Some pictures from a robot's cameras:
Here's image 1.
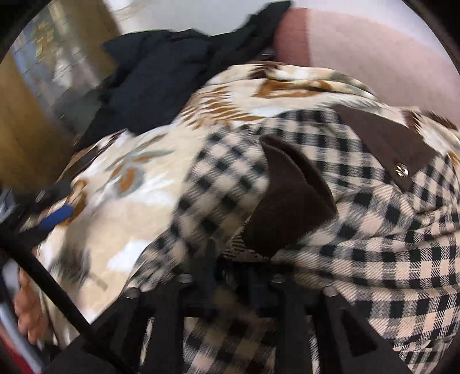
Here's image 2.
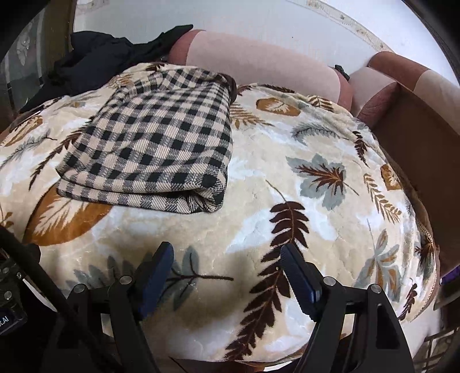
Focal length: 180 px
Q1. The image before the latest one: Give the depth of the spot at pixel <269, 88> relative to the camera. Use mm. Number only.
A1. 292

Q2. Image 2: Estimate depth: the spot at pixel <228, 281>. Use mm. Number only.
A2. 150

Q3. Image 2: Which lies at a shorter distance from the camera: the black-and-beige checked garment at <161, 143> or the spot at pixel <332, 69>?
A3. black-and-beige checked garment at <161, 143>

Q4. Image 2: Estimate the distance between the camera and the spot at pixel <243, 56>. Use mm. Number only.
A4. 514

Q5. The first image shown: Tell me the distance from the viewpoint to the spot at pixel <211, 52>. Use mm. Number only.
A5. 291

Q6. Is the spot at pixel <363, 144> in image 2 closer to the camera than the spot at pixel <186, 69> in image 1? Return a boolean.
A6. false

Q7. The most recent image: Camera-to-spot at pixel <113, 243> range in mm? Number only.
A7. 145

